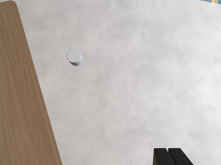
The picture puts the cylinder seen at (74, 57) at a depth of 0.35 m.
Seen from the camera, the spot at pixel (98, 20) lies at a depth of 0.40 m.
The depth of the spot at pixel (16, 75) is 0.37 m.
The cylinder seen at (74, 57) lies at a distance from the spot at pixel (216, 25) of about 0.40 m.
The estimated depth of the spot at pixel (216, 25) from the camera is 0.40 m.
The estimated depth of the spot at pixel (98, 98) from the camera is 0.36 m.
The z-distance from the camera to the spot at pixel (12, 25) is 0.39 m.
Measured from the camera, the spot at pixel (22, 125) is 0.35 m away.
